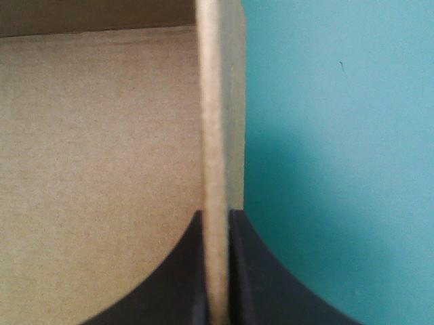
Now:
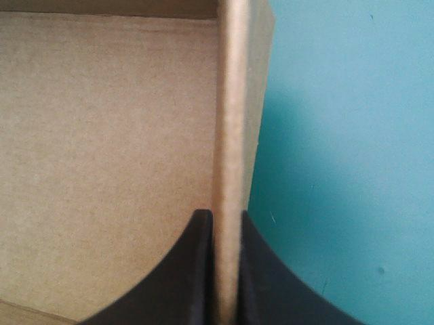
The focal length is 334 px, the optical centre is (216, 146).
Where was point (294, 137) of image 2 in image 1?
[275, 168]
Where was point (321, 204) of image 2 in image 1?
[299, 229]
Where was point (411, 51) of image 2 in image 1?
[375, 93]
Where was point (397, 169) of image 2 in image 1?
[366, 198]
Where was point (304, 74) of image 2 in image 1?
[284, 112]
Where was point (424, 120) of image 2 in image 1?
[389, 154]
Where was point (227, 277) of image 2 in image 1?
moved
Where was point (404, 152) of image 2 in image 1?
[372, 181]
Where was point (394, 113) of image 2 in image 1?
[362, 147]
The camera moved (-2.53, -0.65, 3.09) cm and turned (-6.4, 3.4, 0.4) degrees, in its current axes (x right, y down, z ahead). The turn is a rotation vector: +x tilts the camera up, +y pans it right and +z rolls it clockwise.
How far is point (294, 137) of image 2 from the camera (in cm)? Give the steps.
In image 1: (275, 168)
Lens distortion: small
Without the rotation = (275, 168) rotated by (6.4, -3.4, -0.4) degrees = (255, 130)
Disparity in x = 255 - 294 = -39 px
Pixels from centre = 255 - 216 = 39 px
Depth = (focal length × move right - pixels from centre × move ahead) / disparity = (334 × (-2.53) - 39 × 3.09) / (-39) = (-845.02 - 120.51) / (-39) = -965.53 / (-39) = 24.8 cm
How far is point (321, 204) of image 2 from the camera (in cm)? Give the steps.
In image 1: (299, 229)
Lens distortion: small
Without the rotation = (299, 229) rotated by (6.4, -3.4, -0.4) degrees = (277, 189)
Disparity in x = 277 - 321 = -44 px
Pixels from centre = 277 - 216 = 61 px
Depth = (focal length × move right - pixels from centre × move ahead) / disparity = (334 × (-2.53) - 61 × 3.09) / (-44) = (-845.02 - 188.49) / (-44) = -1033.51 / (-44) = 23.5 cm
